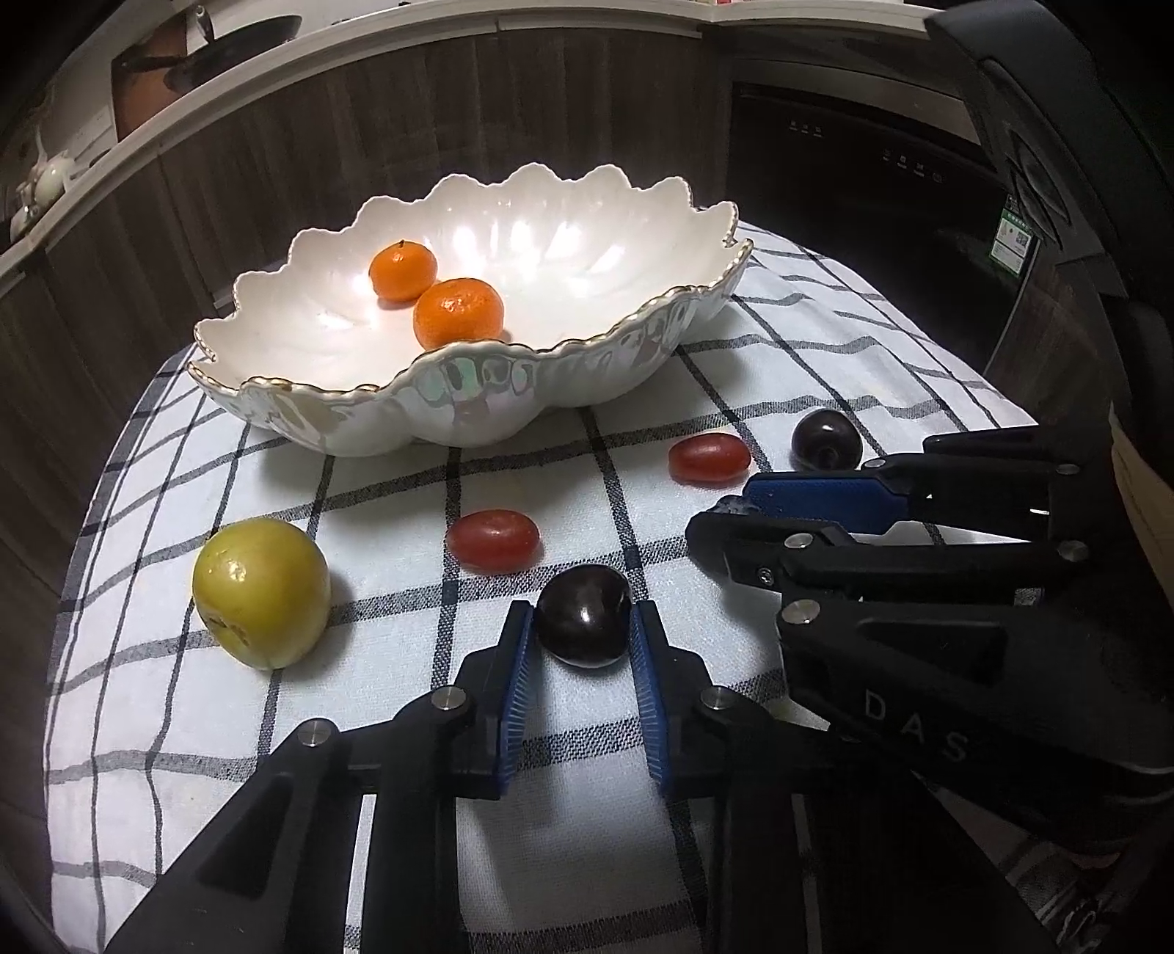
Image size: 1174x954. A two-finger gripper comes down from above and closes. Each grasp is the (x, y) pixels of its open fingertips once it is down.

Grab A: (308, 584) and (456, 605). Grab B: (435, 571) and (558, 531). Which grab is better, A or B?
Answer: B

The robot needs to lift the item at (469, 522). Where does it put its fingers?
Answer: [[490, 603], [497, 506]]

